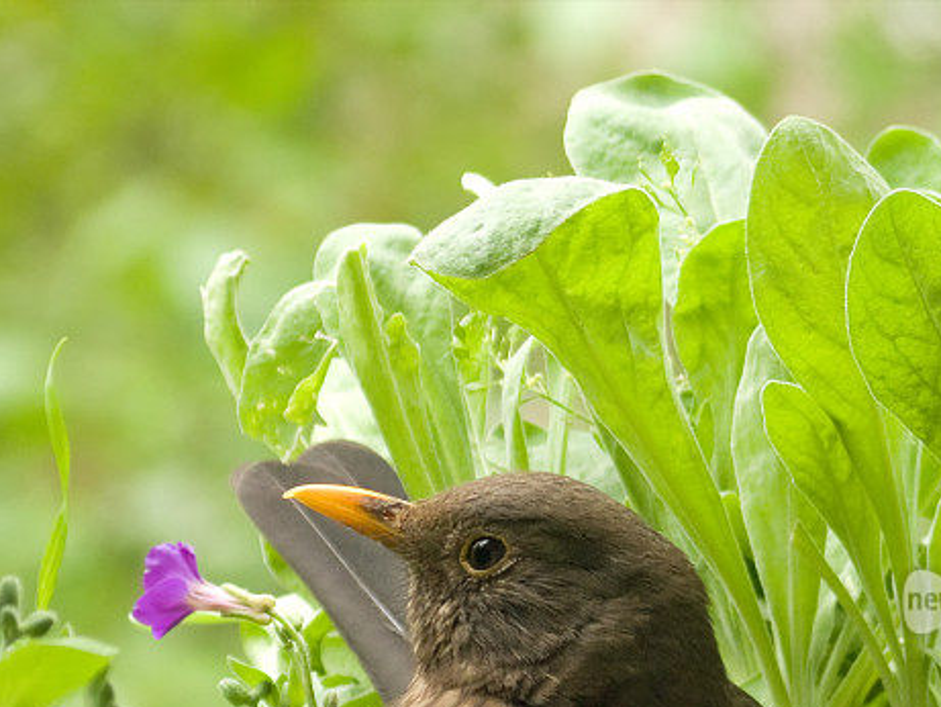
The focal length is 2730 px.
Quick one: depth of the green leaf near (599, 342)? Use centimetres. 43.6 centimetres.
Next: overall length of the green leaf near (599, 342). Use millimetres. 92 millimetres.
